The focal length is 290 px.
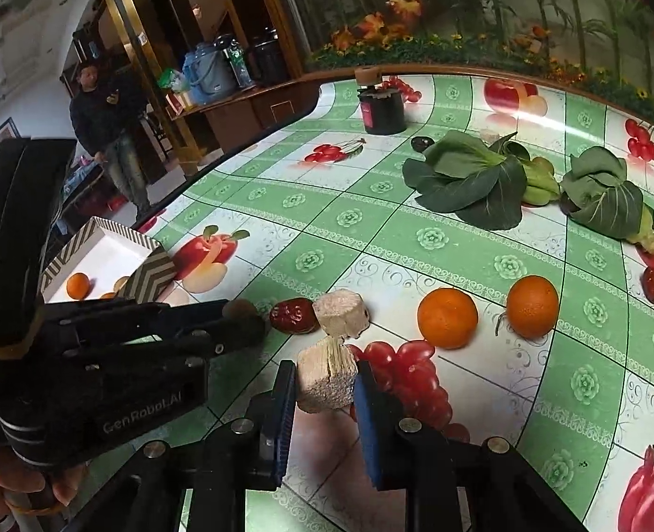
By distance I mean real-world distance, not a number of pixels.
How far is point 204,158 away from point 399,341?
2108 mm

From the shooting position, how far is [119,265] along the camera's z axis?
27.3 cm

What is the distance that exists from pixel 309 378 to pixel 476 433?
0.081 m

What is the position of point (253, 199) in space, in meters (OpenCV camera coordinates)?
(-0.078, -0.072, 0.300)

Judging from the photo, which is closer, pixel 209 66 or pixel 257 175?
pixel 257 175

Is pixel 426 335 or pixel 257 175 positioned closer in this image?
pixel 426 335

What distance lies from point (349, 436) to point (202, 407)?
88 mm

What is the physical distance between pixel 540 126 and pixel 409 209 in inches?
10.20

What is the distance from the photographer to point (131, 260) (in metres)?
0.272

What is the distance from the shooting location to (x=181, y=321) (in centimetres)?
15.2

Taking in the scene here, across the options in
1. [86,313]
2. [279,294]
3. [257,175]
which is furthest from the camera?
[257,175]

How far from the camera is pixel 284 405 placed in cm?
8.6

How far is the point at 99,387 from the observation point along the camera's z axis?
0.219 feet

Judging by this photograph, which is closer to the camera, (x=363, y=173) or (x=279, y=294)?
(x=279, y=294)

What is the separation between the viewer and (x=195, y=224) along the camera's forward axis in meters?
0.301

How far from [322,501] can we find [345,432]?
36 mm

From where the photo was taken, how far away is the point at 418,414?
0.118m

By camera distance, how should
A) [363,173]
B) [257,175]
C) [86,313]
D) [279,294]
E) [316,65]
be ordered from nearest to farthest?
[86,313] < [279,294] < [363,173] < [257,175] < [316,65]

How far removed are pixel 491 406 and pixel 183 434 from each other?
16.8 cm

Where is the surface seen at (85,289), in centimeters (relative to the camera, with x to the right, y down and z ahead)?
(-27.7, 1.8, 25.0)

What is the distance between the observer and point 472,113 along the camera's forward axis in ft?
1.088

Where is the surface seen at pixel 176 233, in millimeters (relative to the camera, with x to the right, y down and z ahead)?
(-170, -41, 300)

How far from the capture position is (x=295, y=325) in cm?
15.9
